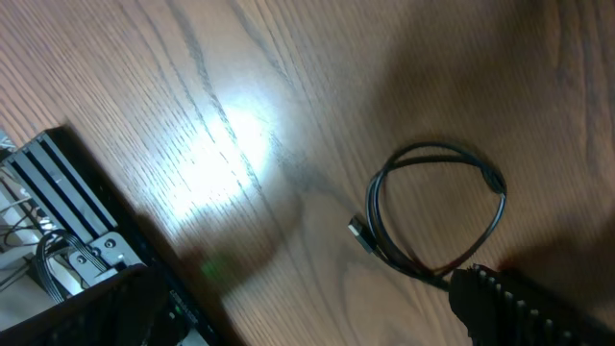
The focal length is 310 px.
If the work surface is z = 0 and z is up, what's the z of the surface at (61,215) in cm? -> 2.3 cm.
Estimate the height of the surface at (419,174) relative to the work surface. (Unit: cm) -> 0.0 cm.
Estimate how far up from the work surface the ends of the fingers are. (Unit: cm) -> 18.6 cm.
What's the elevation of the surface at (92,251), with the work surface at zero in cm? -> 3.1 cm.
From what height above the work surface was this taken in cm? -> 26.5 cm.
